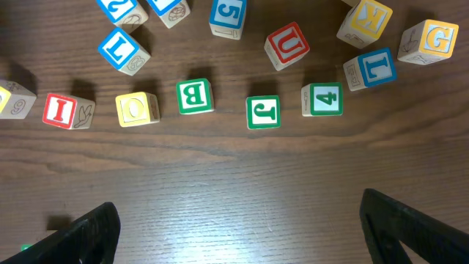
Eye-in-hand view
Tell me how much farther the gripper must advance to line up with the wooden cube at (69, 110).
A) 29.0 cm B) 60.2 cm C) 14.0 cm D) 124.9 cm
C)
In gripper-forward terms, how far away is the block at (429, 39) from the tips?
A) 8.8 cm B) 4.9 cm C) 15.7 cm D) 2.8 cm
C)
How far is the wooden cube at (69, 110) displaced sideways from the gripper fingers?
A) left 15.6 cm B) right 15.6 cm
A)
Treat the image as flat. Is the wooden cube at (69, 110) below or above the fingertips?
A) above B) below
A)
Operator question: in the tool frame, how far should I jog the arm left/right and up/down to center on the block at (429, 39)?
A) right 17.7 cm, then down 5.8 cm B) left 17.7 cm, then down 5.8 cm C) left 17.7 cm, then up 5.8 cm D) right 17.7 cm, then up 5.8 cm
D)
